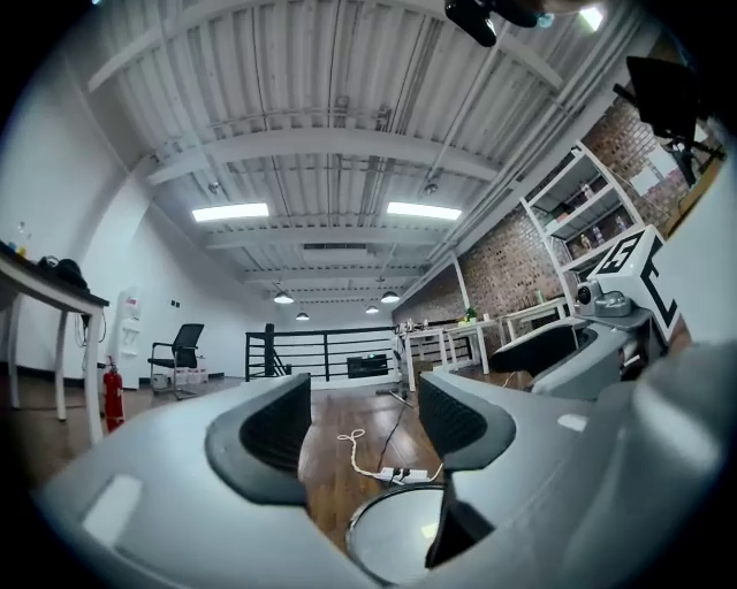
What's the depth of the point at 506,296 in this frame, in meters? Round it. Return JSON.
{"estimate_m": 2.49}
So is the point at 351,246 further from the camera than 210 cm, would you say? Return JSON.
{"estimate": true}
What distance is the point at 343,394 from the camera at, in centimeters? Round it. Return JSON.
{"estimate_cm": 218}
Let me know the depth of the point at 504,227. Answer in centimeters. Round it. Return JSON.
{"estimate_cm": 241}
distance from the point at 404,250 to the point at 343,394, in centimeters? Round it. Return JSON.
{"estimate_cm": 354}
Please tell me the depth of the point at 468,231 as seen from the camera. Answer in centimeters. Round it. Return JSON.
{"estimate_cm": 330}
